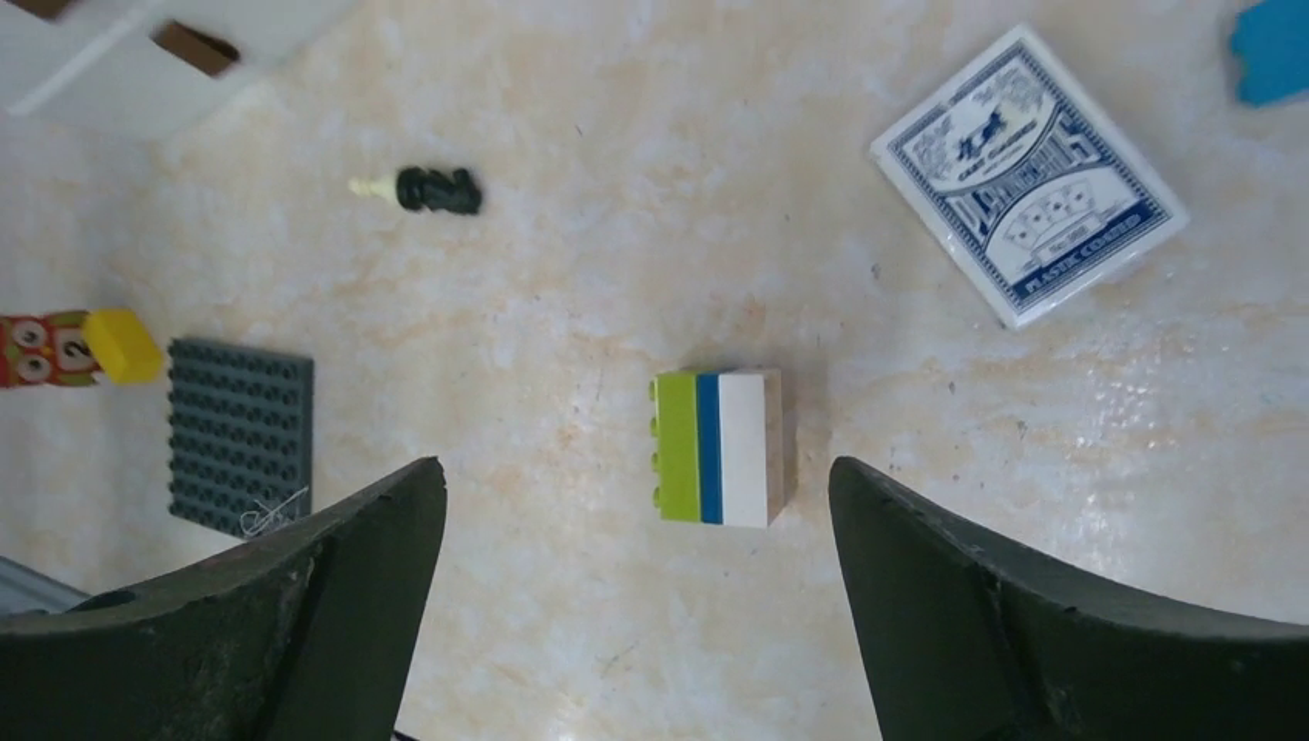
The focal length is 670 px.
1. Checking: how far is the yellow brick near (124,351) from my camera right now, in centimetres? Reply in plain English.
The camera sees the yellow brick near (124,351) at a depth of 45.4 centimetres.
